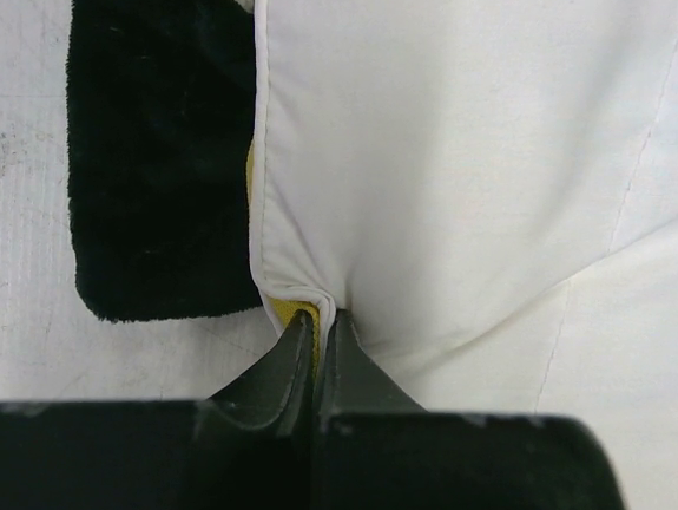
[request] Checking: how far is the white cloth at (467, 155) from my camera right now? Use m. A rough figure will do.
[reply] 0.16 m.
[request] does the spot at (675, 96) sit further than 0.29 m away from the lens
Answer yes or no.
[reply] No.
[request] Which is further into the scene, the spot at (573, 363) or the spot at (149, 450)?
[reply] The spot at (573, 363) is more distant.
